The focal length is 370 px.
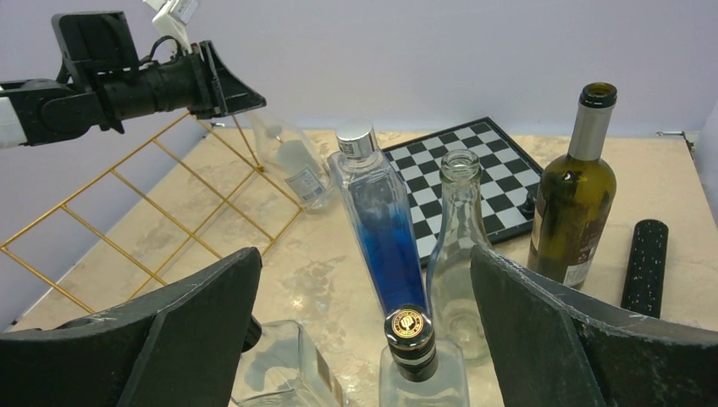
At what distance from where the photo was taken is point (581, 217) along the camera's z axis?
38.2cm

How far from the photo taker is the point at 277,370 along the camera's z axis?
0.299m

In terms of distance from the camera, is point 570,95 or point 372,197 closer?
point 372,197

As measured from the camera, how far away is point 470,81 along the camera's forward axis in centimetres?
75.2

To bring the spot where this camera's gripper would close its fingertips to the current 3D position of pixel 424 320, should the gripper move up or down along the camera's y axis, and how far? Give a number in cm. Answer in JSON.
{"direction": "down", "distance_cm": 4.1}

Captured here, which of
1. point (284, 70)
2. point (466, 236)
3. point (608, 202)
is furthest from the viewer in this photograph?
point (284, 70)

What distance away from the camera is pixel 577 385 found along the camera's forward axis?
2.79 inches

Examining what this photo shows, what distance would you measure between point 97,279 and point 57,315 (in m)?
0.084

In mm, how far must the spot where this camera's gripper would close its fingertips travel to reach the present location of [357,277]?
452

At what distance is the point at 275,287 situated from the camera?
612 millimetres

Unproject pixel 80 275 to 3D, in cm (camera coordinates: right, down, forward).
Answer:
(-57.4, 13.5, 73.2)

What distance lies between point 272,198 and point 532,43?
58.5 centimetres

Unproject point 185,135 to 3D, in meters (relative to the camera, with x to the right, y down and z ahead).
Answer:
(-0.518, -0.211, 1.047)

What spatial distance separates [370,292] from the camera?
566 millimetres

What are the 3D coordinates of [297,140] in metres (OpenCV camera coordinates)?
(-0.120, -0.120, 0.647)

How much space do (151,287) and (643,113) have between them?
0.969 meters

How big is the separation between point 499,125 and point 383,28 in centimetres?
31.9

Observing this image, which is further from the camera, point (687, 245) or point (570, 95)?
point (570, 95)

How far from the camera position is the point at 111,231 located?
2.695 ft

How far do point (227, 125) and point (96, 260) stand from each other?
494mm

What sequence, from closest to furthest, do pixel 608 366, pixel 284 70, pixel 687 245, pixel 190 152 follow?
pixel 608 366
pixel 687 245
pixel 284 70
pixel 190 152

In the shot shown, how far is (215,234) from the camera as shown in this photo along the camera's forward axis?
0.736 metres

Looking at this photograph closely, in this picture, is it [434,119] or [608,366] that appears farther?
[434,119]

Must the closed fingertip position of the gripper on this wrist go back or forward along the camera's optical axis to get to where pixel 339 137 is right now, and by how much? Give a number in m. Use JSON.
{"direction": "forward", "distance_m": 0.172}

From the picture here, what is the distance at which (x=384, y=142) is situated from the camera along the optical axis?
839mm

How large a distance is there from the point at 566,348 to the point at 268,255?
632 millimetres

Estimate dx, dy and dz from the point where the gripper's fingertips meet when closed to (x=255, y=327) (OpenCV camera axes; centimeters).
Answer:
(-8.2, 6.4, 13.0)
